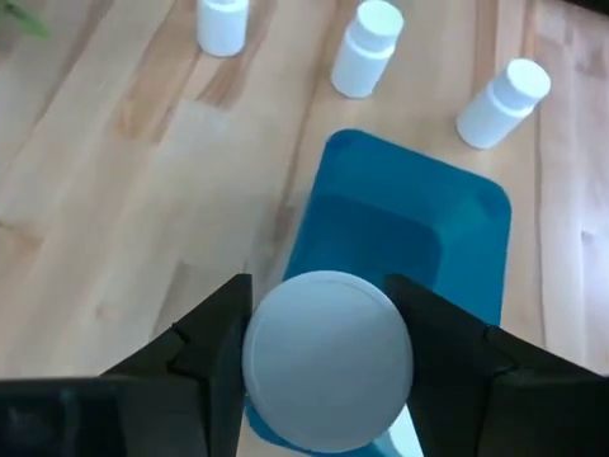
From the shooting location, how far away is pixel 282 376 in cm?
7.9

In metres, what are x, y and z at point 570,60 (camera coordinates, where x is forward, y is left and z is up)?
(0.436, -0.278, 0.176)

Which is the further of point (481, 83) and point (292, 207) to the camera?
point (481, 83)

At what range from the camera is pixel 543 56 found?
0.43 meters

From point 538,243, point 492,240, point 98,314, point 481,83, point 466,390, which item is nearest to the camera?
point 466,390

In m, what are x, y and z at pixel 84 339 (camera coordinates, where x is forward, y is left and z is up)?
(0.248, 0.136, -0.069)

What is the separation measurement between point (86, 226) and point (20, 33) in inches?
7.00

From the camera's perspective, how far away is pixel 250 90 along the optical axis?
13.43 inches

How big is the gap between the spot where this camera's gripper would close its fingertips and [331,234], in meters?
0.20

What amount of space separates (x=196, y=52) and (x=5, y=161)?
0.17 m

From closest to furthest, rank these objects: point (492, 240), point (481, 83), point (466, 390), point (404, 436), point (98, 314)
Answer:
point (466, 390), point (404, 436), point (98, 314), point (492, 240), point (481, 83)

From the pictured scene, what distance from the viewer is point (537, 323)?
0.32 m

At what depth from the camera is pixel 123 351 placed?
251 mm

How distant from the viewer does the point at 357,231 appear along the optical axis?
0.31 metres

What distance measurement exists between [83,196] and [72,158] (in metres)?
0.03

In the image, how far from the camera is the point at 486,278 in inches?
10.78

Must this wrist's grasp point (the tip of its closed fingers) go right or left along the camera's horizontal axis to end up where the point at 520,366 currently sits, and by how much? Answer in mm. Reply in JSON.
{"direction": "right", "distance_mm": 26}

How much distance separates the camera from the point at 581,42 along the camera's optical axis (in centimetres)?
45.0

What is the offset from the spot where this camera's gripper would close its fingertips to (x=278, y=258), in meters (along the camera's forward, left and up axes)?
(0.184, 0.025, -0.003)

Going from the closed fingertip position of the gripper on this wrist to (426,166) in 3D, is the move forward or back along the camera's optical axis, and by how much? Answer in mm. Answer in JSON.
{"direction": "forward", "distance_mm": 162}

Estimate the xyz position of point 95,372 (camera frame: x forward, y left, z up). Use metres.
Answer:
(0.243, 0.126, -0.087)

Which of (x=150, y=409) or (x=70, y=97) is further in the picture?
(x=70, y=97)

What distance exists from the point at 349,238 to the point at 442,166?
83mm

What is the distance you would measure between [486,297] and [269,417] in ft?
0.74

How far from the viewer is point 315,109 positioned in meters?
0.35

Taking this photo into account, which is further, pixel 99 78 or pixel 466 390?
pixel 99 78

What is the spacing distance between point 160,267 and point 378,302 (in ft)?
0.73
